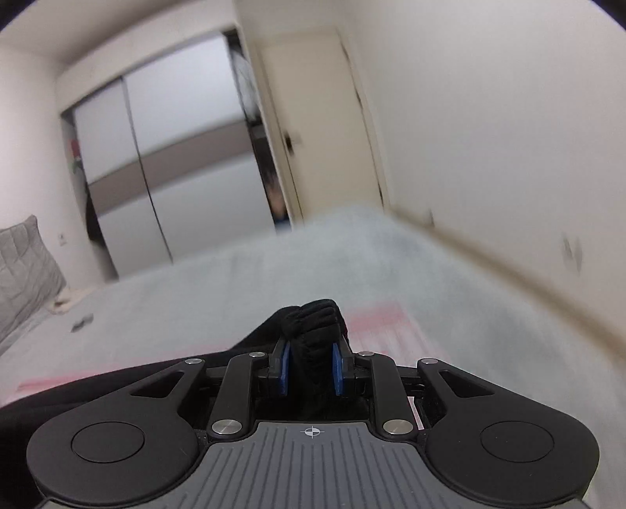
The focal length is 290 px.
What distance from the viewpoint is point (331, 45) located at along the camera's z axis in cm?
209.1

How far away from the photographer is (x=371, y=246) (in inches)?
33.17

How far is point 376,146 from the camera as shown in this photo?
7.966 ft

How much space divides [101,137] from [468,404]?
2.643 m

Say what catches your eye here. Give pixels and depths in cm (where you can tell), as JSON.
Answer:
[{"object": "door", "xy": [325, 129], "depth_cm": 234.7}, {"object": "wall", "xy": [509, 118], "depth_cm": 89.3}, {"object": "grey pillow", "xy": [24, 270]}, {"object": "pants", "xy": [313, 317]}, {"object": "sliding wardrobe", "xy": [172, 157], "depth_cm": 181.9}, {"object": "patterned cloth", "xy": [376, 325], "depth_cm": 48.4}]

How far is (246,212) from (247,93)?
0.871 meters

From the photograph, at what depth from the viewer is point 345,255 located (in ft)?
2.725

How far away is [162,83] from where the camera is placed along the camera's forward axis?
1.628 metres

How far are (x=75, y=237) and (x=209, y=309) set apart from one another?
6.418 feet

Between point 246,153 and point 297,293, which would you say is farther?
point 246,153

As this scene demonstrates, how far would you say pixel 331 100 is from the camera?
2271mm

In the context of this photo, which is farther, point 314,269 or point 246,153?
point 246,153

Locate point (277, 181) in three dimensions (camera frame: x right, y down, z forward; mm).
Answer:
(-273, -654, 1994)

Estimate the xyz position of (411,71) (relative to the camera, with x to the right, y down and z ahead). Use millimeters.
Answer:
(596, -1278, 1468)

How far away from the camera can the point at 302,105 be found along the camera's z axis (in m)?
2.250

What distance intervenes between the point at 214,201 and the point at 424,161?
147.0cm

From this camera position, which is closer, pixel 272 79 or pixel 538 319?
pixel 538 319

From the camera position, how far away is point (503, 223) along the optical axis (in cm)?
117.1
